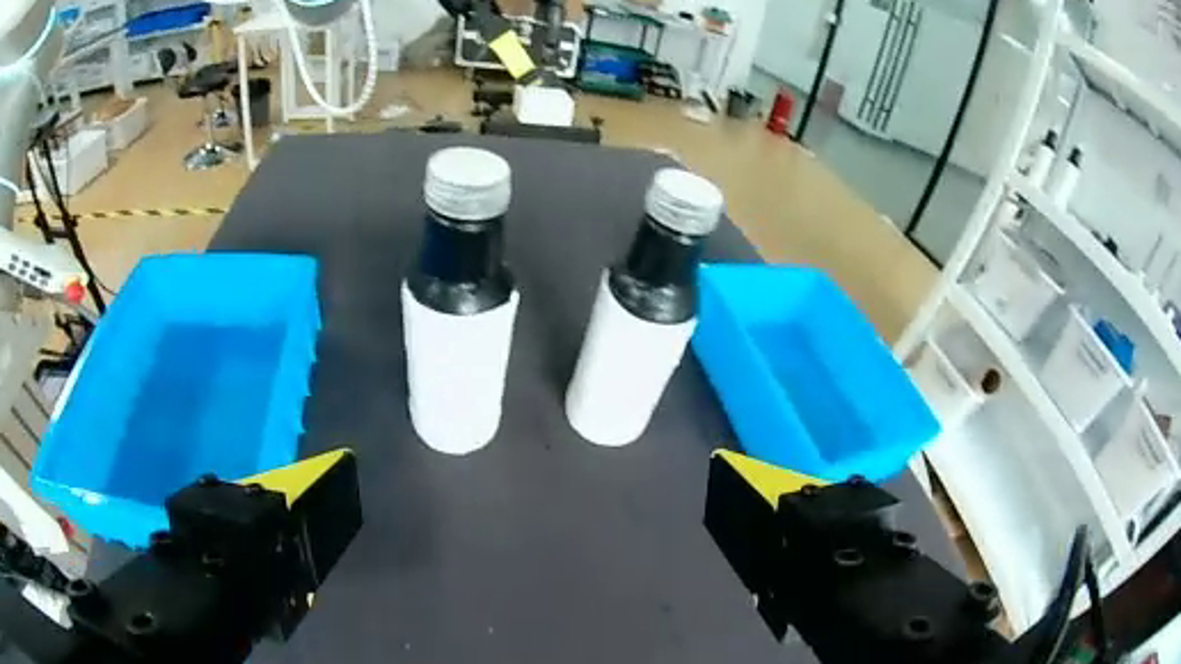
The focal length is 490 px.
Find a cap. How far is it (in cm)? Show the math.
Pixel: (468, 179)
Edges: (424, 184), (509, 184)
Size in pixels = 509 - 424 = 85 px
Physical size ≈ 3.9 cm
Depth = focal length · physical size / size in pixels = 490 · 3.9 / 85 = 22.5 cm
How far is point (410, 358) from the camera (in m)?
0.275
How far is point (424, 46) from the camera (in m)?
3.559
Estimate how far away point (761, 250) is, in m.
2.266
